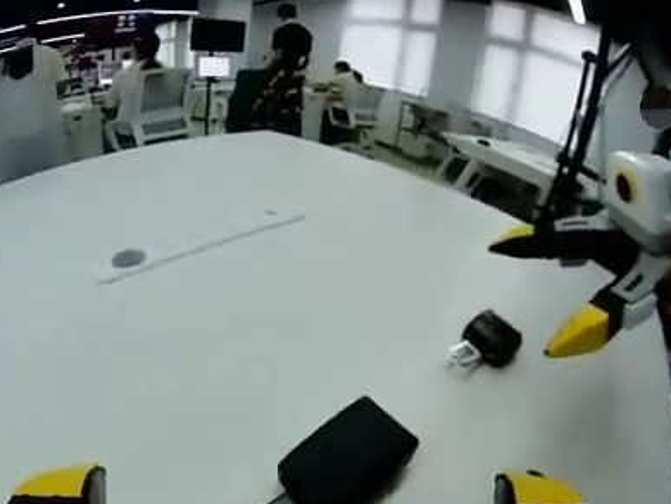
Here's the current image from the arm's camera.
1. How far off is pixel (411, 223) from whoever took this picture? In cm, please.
57.8
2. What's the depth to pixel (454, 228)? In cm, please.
59.4
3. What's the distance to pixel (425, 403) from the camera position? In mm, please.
256
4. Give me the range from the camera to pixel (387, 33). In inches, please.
161.7
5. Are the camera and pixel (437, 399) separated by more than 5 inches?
yes
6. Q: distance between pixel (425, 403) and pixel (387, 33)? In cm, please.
489.6
